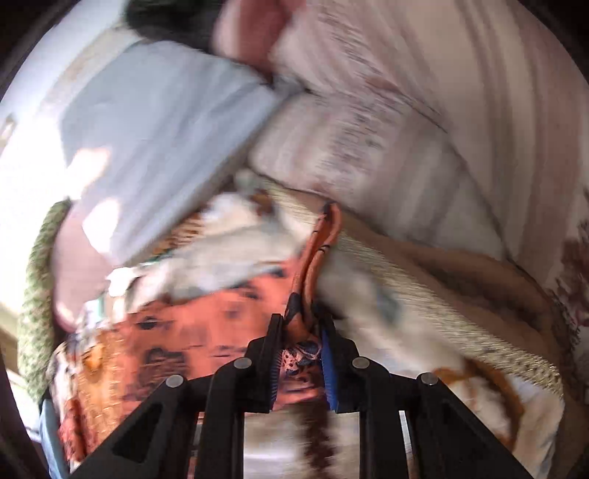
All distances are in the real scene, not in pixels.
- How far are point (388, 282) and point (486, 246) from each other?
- ~9.4 cm.
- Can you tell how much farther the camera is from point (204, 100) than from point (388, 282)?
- ~7.9 cm.
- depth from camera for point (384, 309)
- ~16.2 cm.
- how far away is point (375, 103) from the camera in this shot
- ~21.5 cm.
